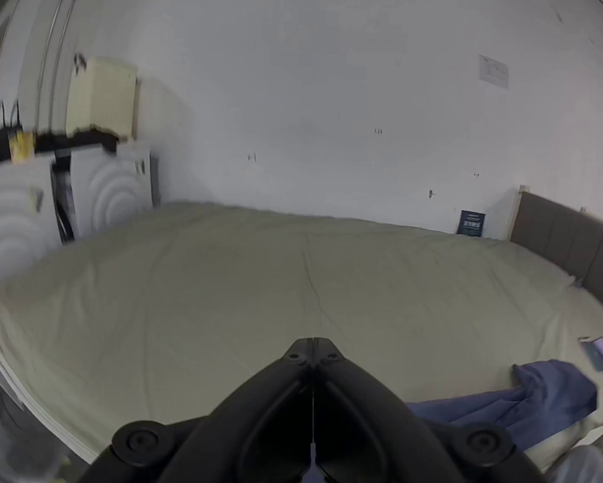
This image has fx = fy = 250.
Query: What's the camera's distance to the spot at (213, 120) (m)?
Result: Roughly 1.196 meters
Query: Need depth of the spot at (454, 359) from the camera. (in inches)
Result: Roughly 14.9 inches
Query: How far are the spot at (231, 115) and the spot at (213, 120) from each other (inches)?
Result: Roughly 4.4 inches
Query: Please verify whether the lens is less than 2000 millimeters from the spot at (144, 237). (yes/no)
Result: Yes
